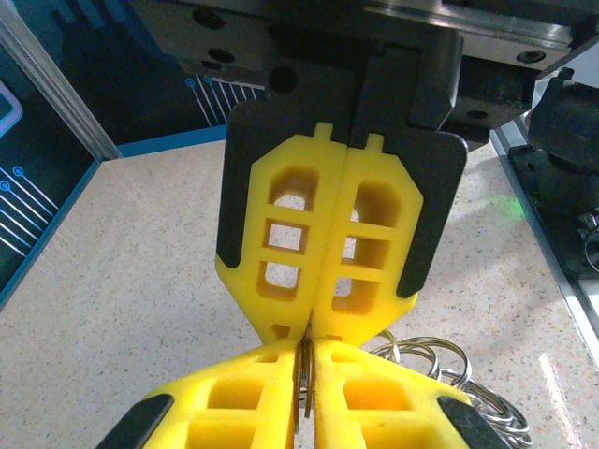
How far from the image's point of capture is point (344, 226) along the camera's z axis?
0.276 feet

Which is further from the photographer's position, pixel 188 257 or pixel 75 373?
pixel 188 257

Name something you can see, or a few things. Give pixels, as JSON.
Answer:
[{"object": "keyring", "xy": [304, 379]}]

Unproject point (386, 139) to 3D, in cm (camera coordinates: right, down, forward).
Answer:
(1.8, -1.8, 7.7)

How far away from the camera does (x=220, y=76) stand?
104mm

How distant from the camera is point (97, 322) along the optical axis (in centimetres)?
46.0

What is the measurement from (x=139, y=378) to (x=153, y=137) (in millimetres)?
529

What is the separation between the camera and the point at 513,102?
3.78 inches

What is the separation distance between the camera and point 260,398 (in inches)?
2.68

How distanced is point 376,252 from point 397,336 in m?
0.292

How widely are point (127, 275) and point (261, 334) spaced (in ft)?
1.546

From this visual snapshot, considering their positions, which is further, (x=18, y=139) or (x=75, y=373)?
(x=18, y=139)

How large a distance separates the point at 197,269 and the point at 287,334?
15.97 inches

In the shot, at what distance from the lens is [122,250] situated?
54.1 cm

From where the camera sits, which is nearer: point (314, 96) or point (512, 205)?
point (314, 96)

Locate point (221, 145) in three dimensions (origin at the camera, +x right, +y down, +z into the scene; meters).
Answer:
(-0.143, -0.144, 0.666)

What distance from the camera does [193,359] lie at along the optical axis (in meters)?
0.391

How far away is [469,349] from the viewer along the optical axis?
12.92 inches
